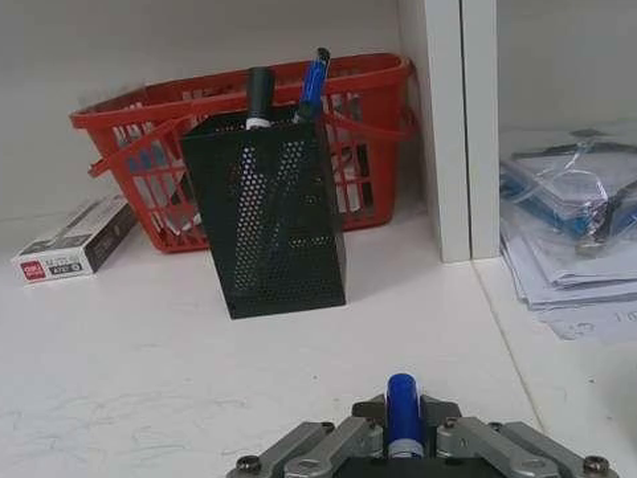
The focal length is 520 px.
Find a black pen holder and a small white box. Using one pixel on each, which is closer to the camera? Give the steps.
Black pen holder: pixel (261, 183), depth ≈ 27.8 cm
Small white box: pixel (76, 246), depth ≈ 40.1 cm
Comparison: 27.8 < 40.1
Closer to the camera: black pen holder
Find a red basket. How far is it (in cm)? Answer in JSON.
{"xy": [138, 127], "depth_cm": 35.3}
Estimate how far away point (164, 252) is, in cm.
42.1
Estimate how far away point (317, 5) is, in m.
0.48
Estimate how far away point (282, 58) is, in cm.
49.9
